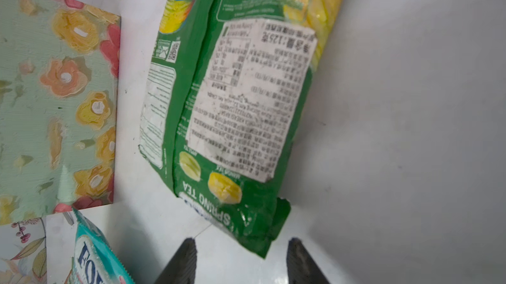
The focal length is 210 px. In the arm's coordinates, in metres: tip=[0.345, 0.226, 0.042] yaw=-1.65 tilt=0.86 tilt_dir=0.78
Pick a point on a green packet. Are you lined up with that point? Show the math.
Green packet: at (232, 96)
Going straight down, the gripper lands at: (272, 229)
Error right in the picture ≈ 0.000 m
Error up in the picture ≈ 0.063 m
Picture right, in the arm's axes = (cos(yaw), sin(yaw)) = (cos(-1.65), sin(-1.65)) = (-0.079, -0.997)
Picture up, in the arm's axes = (-sin(yaw), cos(yaw)) = (0.997, -0.079)
Move = error right × picture right + error up × picture up = 0.000 × (-0.079, -0.997) + 0.063 × (0.997, -0.079) = (0.063, -0.005) m
Target = tip + move = (0.345, 0.226) + (0.063, -0.005) = (0.408, 0.221) m
Distance to move = √(0.063² + (-0.005)²) = 0.063 m
Lined up (within 0.02 m)? 0.063 ≥ 0.02, so no
